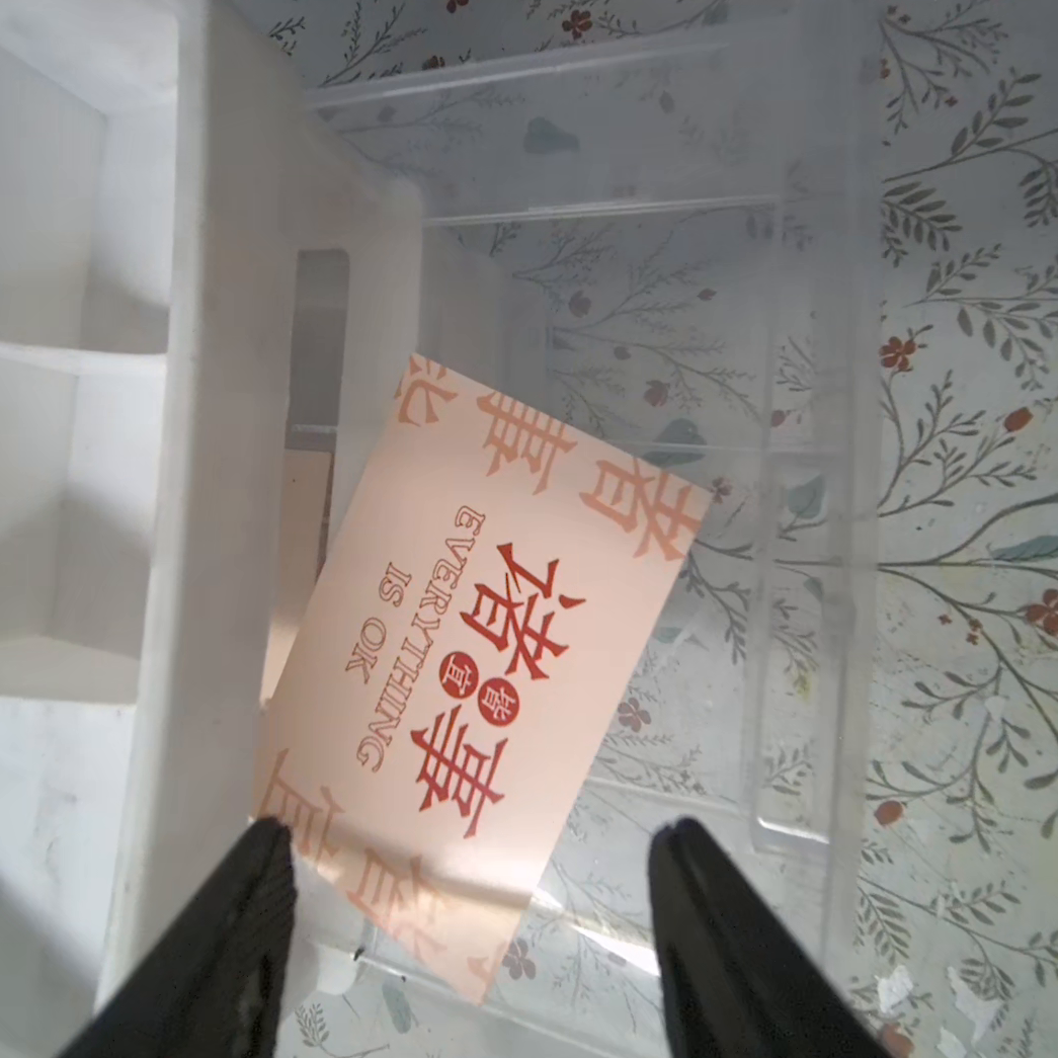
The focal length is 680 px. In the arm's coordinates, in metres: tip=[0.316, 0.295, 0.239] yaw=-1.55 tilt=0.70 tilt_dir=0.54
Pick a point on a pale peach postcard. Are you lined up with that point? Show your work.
Pale peach postcard: pixel (508, 550)
Spot straight below the gripper: (610, 736)
Error right in the picture ≈ -0.026 m
Error up in the picture ≈ 0.042 m
Picture right, in the arm's axes = (cos(yaw), sin(yaw)) = (cos(-1.55), sin(-1.55)) = (0.021, -1.000)
Picture up, in the arm's axes = (-sin(yaw), cos(yaw)) = (1.000, 0.021)
Move = error right × picture right + error up × picture up = -0.026 × (0.021, -1.000) + 0.042 × (1.000, 0.021) = (0.041, 0.027) m
Goal = tip + move = (0.316, 0.295) + (0.041, 0.027) = (0.357, 0.322) m
Length of the move = √(0.041² + 0.027²) = 0.049 m
Lined up (within 0.02 m)? 0.049 ≥ 0.02, so no
